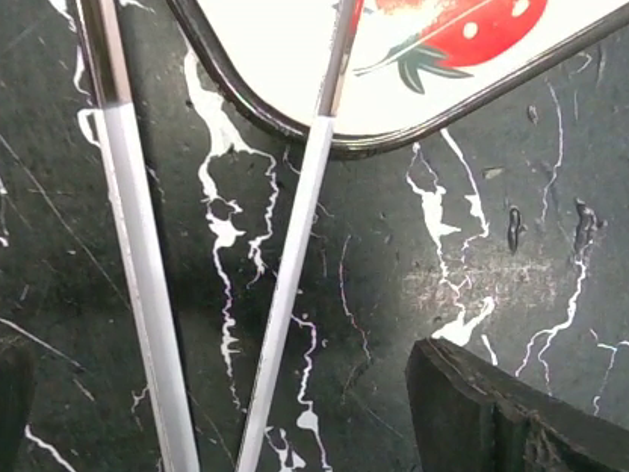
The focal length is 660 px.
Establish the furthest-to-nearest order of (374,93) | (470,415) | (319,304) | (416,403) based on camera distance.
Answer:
1. (319,304)
2. (374,93)
3. (416,403)
4. (470,415)

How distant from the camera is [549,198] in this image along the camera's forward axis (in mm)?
207

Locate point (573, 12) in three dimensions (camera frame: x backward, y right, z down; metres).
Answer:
(-0.186, 0.069, -0.059)

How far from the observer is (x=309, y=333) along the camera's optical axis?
0.695 feet

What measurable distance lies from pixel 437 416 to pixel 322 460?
0.337 feet

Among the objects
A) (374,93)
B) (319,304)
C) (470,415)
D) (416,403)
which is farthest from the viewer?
(319,304)

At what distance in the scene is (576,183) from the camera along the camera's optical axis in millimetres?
207

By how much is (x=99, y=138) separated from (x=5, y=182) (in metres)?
0.034

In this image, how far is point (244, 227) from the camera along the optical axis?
0.206 meters

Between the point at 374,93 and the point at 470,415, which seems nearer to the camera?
the point at 470,415

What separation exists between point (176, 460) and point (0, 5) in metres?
0.151

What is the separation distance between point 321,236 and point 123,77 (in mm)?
75

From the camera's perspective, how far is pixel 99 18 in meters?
0.188

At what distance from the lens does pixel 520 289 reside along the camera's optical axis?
0.212m

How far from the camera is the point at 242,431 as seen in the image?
217mm

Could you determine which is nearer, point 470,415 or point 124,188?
point 470,415

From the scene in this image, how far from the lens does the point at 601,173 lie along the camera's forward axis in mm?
207

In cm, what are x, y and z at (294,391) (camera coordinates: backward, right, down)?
(-21.6, -0.7, 5.2)

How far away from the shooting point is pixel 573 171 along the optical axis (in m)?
0.206

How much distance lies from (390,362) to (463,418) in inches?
3.98

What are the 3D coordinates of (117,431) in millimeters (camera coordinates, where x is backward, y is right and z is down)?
(-216, -68, 67)

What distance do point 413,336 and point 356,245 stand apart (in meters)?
0.035

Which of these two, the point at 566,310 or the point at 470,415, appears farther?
the point at 566,310
